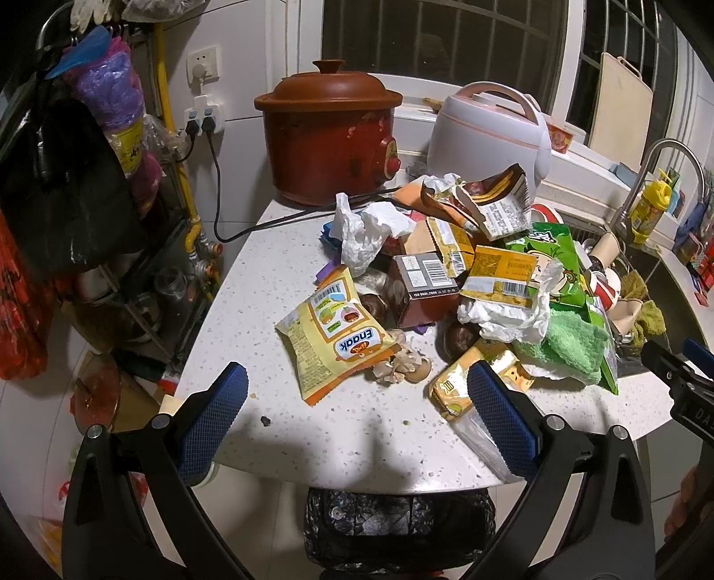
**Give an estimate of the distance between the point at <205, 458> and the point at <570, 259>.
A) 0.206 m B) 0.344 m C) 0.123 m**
B

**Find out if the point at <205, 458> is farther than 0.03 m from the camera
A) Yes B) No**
A

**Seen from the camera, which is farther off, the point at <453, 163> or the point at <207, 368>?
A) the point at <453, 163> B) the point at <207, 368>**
A

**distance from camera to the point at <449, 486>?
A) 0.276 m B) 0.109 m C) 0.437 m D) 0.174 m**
D

